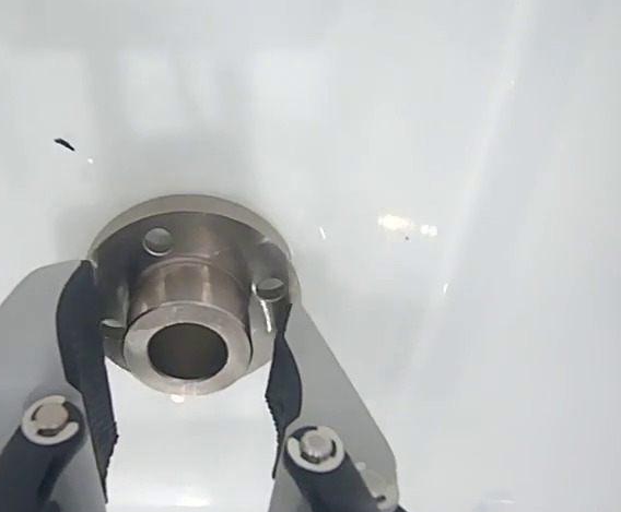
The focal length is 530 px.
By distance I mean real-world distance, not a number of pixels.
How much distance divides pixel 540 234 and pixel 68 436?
12.2 centimetres

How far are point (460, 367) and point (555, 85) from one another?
3.19 inches

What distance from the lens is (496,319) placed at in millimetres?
159

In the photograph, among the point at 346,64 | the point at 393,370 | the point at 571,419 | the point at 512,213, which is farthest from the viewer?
the point at 571,419

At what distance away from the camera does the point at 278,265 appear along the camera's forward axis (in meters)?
0.127

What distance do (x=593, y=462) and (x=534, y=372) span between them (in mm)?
63

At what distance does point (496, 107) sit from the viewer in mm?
126

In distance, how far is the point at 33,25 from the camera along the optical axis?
9.7 centimetres

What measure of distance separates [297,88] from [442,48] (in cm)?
2.9

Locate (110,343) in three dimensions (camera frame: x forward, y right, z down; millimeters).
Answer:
(121, -48, 21)

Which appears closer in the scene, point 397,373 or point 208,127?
point 208,127

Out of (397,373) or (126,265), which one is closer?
(126,265)

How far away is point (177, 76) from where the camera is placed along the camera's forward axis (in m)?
0.109

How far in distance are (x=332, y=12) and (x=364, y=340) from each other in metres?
0.086

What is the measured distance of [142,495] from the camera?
183 mm

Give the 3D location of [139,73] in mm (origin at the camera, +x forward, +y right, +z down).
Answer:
(107, -35, -38)

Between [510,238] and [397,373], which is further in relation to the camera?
[397,373]

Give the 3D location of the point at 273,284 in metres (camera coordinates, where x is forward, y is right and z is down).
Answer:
(0.127, -0.009, 0.007)

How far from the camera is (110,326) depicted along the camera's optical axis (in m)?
0.119

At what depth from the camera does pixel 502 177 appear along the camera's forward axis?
0.443ft

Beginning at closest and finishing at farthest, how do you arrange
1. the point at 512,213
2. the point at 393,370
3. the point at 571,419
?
the point at 512,213 → the point at 393,370 → the point at 571,419

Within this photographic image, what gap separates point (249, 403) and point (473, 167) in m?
0.092

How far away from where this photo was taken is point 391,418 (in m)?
0.177
